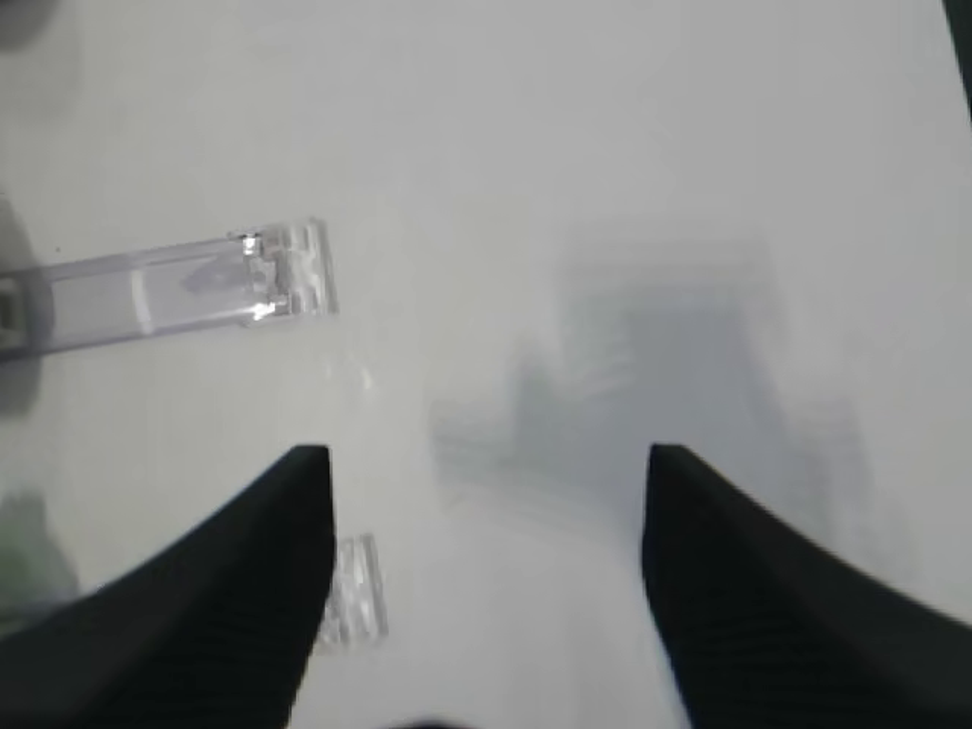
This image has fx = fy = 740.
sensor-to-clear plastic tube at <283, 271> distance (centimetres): 29.5
